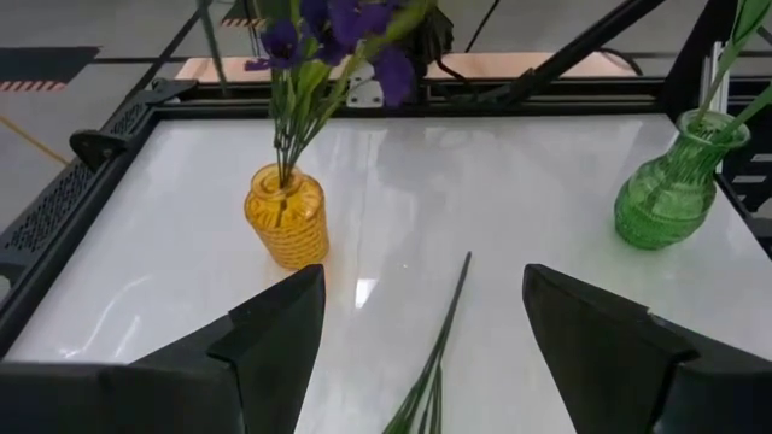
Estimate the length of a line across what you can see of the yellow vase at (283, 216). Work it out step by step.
Real size ≈ 6.9 cm
Edges: (247, 220), (325, 212)
Size in the image = √((325 - 247)² + (220 - 212)²) = 78 px
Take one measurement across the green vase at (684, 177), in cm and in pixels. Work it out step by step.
Real size ≈ 12.2 cm
Edges: (630, 242), (716, 140)
Size in the image = √((716 - 630)² + (242 - 140)²) = 133 px
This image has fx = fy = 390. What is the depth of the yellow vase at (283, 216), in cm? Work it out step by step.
Distance = focal length × real size / size in the image = 390 × 6.9 / 78 = 34.5 cm
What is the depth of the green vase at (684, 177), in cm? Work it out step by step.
Distance = focal length × real size / size in the image = 390 × 12.2 / 133 = 35.8 cm
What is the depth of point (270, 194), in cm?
34.0
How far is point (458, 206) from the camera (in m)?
0.443
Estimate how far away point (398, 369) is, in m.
0.331
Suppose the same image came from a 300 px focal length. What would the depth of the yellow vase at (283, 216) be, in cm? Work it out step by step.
Distance = focal length × real size / size in the image = 300 × 6.9 / 78 = 26.5 cm
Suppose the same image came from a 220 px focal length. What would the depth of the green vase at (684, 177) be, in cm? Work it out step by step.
Distance = focal length × real size / size in the image = 220 × 12.2 / 133 = 20.2 cm
